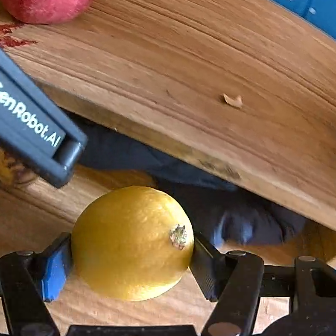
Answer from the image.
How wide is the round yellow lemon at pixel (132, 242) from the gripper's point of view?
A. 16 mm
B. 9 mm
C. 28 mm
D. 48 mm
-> D. 48 mm
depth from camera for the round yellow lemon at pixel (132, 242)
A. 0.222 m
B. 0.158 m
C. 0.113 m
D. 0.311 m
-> C. 0.113 m
